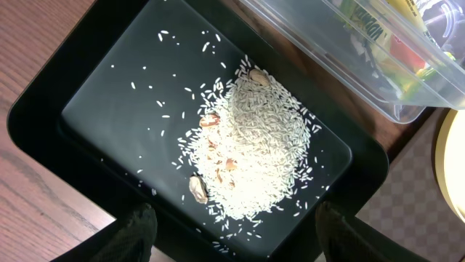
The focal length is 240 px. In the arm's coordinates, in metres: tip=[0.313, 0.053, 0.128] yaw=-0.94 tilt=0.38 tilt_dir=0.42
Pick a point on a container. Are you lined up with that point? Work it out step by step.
Container: pixel (365, 43)
Spot straight below the gripper: (221, 155)
Offset right in the picture ≈ 0.112 m
Offset up in the picture ≈ 0.098 m
Picture right, in the arm's axes = (cos(yaw), sin(yaw)) = (cos(-0.94), sin(-0.94)) = (0.590, -0.808)
Picture up, in the arm's axes = (-sin(yaw), cos(yaw)) = (0.808, 0.590)
Move = offset right · picture right + offset up · picture up = 0.112 · (0.590, -0.808) + 0.098 · (0.808, 0.590) = (0.145, -0.033) m
New position = tip + move = (0.313, 0.053) + (0.145, -0.033) = (0.458, 0.020) m
Distance to move = √(0.145² + (-0.033)²) = 0.149 m
Lined up (within 0.02 m)? 0.149 ≥ 0.02, so no
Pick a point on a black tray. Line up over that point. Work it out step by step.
Black tray: pixel (117, 109)
Spot straight below the gripper: (221, 155)
Offset right in the picture ≈ -0.098 m
Offset up in the picture ≈ 0.043 m
Picture right, in the arm's axes = (cos(yaw), sin(yaw)) = (cos(-0.94), sin(-0.94)) = (0.590, -0.808)
Picture up, in the arm's axes = (-sin(yaw), cos(yaw)) = (0.808, 0.590)
Move = offset right · picture right + offset up · picture up = -0.098 · (0.590, -0.808) + 0.043 · (0.808, 0.590) = (-0.023, 0.105) m
New position = tip + move = (0.313, 0.053) + (-0.023, 0.105) = (0.290, 0.158) m
Distance to move = √((-0.023)² + 0.105²) = 0.107 m
Lined up already (within 0.02 m)? 0.107 ≥ 0.02, so no
